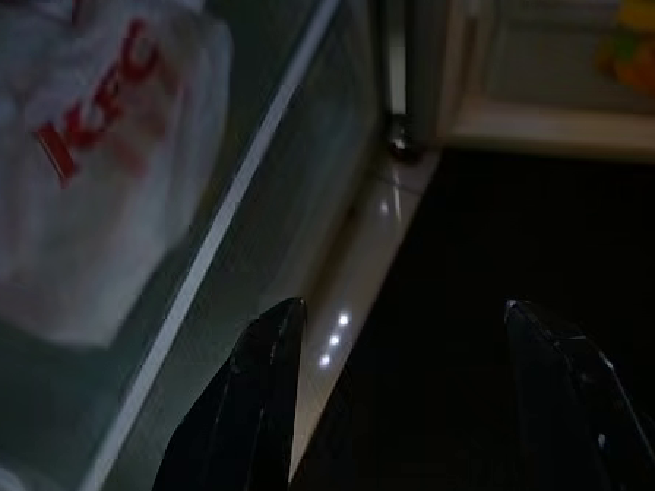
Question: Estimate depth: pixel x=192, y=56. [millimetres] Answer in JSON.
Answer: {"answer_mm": 354}

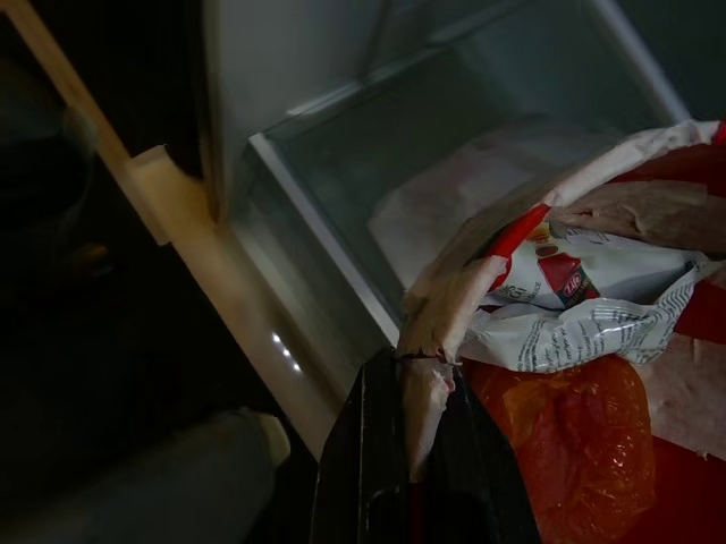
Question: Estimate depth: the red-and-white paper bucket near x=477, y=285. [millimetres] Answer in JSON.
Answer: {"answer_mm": 75}

